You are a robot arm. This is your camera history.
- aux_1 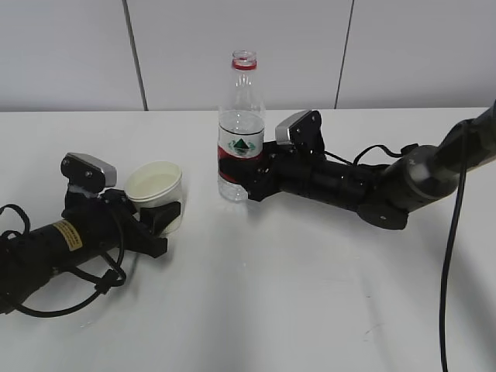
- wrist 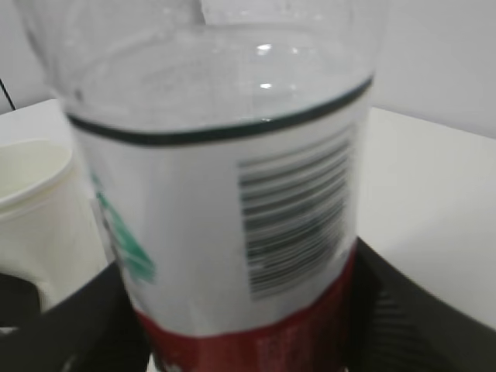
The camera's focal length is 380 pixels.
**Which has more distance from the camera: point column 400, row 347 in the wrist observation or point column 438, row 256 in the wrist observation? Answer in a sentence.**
Point column 438, row 256 in the wrist observation is farther.

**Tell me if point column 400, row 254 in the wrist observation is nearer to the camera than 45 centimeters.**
yes

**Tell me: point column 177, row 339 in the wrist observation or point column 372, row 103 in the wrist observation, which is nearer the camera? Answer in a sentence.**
Point column 177, row 339 in the wrist observation is nearer the lens.

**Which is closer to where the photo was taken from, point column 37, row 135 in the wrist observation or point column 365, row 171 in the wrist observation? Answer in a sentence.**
That's point column 365, row 171 in the wrist observation.

